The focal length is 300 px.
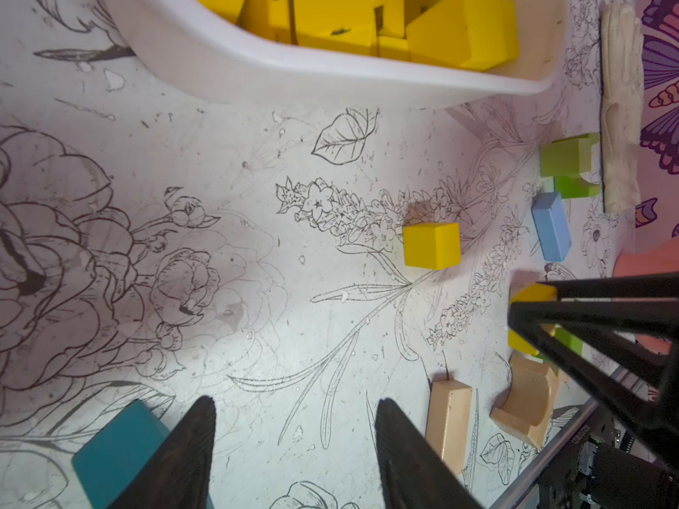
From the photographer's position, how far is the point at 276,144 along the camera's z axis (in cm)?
15.1

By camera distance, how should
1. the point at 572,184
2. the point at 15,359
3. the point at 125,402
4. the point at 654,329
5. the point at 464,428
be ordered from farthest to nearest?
the point at 572,184
the point at 464,428
the point at 654,329
the point at 125,402
the point at 15,359

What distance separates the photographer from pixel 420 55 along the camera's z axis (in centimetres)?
15.2

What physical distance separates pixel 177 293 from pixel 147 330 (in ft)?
0.059

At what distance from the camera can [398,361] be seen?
216mm

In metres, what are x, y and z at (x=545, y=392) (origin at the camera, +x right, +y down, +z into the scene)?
(0.174, 0.110, 0.290)

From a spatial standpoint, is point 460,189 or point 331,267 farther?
point 460,189

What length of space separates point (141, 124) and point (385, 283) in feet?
0.518

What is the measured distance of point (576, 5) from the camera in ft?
1.224

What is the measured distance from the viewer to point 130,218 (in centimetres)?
11.2

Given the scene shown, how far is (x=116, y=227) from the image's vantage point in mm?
109

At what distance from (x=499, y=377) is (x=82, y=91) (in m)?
0.354

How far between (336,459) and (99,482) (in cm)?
12.6

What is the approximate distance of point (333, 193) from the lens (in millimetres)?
175

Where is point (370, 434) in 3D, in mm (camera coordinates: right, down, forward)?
(19, 109, 204)

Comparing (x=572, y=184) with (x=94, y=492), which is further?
(x=572, y=184)

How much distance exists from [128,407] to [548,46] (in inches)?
10.96

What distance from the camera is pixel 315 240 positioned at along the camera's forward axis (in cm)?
16.9

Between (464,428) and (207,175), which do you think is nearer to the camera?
(207,175)

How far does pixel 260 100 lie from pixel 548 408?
12.77 inches

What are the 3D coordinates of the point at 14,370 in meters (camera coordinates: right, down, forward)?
(-0.114, 0.039, 0.092)

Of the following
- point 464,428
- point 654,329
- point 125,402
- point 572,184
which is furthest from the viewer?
point 572,184

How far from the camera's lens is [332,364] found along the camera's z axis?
0.181 meters
